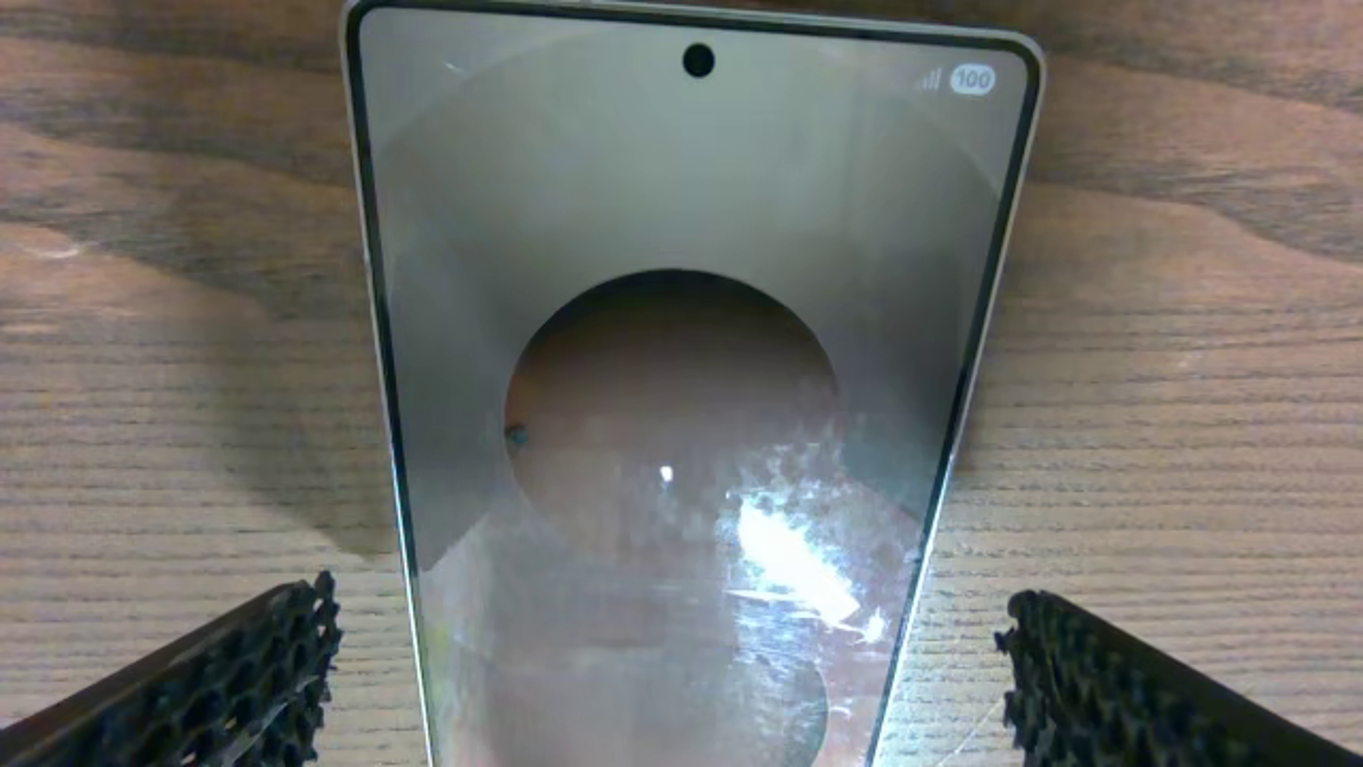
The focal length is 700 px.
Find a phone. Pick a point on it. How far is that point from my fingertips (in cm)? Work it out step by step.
Where the fingertips would meet: at (679, 629), depth: about 9.5 cm
Phone: at (688, 192), depth: about 8.6 cm
Forward = object depth - fingertip depth = 8.6 - 9.5 = -0.9 cm
Right of the fingertips: about 0.1 cm
Down from the fingertips: about -5.7 cm
Total distance = sqrt(forward^2 + right^2 + down^2) = sqrt((-0.9)^2 + 0.1^2 + (-5.7)^2) = 5.8 cm
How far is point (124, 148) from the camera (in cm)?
8.3
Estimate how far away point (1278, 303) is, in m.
0.100
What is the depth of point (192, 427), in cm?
9.9
